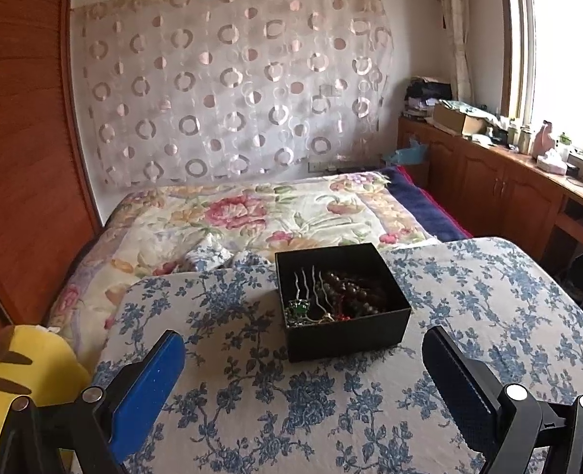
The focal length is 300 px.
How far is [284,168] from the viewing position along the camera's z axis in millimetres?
2229

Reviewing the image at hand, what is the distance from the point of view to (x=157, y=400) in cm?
8.3

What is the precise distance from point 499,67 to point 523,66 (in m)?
0.192

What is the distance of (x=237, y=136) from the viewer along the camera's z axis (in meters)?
2.041

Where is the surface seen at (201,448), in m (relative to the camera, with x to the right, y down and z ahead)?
(-0.083, 0.187, 0.207)

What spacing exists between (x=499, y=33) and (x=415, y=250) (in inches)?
80.29

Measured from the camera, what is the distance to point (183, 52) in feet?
5.426

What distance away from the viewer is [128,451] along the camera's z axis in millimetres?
58

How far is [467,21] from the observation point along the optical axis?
1.469 m

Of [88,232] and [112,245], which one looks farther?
[88,232]

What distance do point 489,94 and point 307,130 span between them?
140.0cm

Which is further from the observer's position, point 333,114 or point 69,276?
point 333,114

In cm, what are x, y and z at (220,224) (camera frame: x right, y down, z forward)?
(-28.0, -5.1, 116.1)

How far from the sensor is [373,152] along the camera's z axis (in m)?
2.245

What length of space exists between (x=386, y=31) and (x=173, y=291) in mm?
2324

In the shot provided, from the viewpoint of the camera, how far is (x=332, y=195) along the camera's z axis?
135.3cm

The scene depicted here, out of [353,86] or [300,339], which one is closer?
[300,339]
